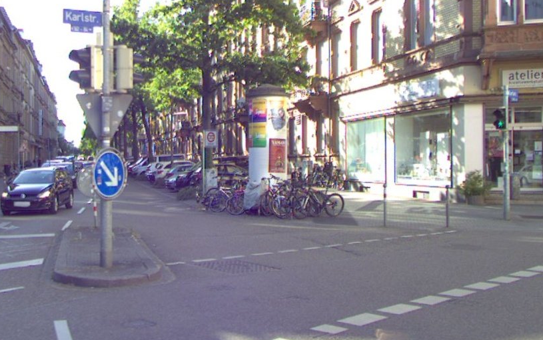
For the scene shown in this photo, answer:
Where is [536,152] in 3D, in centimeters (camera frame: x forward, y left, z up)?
(2439, -857, 59)

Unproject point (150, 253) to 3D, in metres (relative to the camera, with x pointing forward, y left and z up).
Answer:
(9.85, 1.81, -1.22)

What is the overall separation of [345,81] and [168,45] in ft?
34.1

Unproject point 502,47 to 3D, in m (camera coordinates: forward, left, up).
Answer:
(22.16, -6.90, 3.66)

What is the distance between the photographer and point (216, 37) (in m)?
27.1

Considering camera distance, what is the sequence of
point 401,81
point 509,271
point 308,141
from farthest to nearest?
1. point 308,141
2. point 401,81
3. point 509,271

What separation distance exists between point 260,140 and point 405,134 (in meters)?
6.67

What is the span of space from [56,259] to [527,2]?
17980 mm

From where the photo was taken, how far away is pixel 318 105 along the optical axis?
35.1 m

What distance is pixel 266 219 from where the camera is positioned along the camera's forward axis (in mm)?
19054

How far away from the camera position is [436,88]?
25047 millimetres

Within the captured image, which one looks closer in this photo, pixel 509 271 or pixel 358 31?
pixel 509 271

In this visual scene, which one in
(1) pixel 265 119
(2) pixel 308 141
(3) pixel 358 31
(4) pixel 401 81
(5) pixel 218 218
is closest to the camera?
(5) pixel 218 218

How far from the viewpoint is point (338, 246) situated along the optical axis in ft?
40.9

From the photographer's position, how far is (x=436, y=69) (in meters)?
25.1

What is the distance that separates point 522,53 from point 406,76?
5.38 metres

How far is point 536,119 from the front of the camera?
2437 centimetres

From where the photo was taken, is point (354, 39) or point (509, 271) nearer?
point (509, 271)

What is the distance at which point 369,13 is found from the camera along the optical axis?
3076cm

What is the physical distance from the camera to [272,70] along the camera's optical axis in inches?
1074

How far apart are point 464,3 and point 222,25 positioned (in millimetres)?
9670

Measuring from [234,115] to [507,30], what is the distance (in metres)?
31.3

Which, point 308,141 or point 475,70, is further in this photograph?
point 308,141
